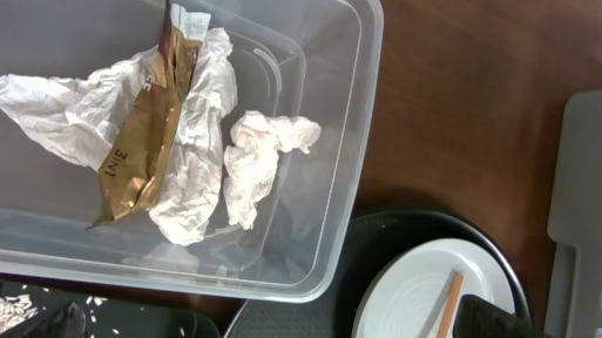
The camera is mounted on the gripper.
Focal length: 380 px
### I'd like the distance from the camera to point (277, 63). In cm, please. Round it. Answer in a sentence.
Point (277, 63) lies at roughly 31 centimetres from the camera.

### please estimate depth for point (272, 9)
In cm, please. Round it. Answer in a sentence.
Point (272, 9) is at a depth of 27 centimetres.

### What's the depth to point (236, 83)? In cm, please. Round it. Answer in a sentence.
Relative to the camera, point (236, 83) sits at a depth of 29 centimetres.

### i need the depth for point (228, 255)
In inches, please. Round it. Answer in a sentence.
Relative to the camera, point (228, 255) sits at a depth of 11 inches.

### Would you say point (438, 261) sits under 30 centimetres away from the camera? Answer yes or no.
no

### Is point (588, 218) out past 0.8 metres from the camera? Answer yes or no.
no

